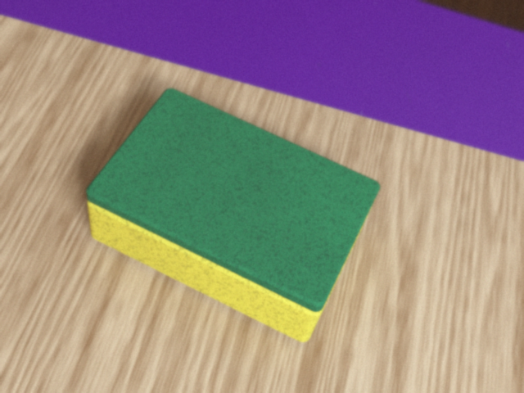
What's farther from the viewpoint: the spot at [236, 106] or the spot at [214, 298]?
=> spot at [236, 106]
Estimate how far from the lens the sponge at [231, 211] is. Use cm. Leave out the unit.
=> 25.6
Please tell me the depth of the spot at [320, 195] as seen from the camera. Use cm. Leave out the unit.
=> 26.5
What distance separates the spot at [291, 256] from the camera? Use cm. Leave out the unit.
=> 24.9
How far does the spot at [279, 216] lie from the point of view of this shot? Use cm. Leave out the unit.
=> 25.7
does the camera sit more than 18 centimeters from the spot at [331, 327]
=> Yes.
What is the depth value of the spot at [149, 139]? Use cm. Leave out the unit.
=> 26.9
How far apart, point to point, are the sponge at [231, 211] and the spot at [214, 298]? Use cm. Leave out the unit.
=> 3.5
